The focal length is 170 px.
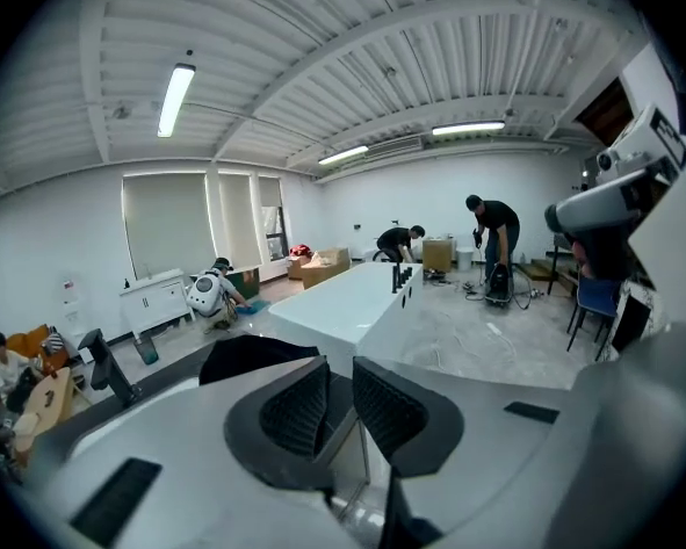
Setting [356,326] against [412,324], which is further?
[412,324]

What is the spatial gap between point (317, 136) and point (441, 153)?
2.687 meters

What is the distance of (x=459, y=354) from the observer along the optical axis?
123.1 centimetres

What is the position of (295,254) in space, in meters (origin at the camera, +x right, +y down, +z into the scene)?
(-1.119, -0.465, 4.006)

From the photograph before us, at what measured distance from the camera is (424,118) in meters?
2.137

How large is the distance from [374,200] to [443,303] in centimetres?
349.9

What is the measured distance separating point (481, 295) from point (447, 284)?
0.621 m

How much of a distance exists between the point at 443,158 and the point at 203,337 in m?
5.677

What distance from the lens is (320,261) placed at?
10.289 ft

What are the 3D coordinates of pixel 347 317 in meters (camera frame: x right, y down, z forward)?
(0.026, 0.239, 0.953)

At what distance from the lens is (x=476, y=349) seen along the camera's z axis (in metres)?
1.220

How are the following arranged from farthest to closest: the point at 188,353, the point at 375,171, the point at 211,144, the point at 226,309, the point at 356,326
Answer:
the point at 375,171
the point at 211,144
the point at 226,309
the point at 188,353
the point at 356,326

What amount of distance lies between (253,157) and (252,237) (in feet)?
5.983

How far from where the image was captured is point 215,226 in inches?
117.72

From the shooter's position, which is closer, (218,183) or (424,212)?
(218,183)

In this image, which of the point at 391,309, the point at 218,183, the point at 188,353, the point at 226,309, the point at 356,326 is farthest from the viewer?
the point at 218,183

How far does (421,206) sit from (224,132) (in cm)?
443.2

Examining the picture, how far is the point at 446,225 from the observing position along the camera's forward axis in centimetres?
379.8

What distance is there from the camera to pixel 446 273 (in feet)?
10.879

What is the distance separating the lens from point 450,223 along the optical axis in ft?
12.207

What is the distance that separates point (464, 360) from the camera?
1157 mm

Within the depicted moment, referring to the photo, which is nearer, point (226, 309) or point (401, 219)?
point (226, 309)

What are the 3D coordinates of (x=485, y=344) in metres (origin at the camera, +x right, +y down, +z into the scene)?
(1.277, 0.627, 1.250)
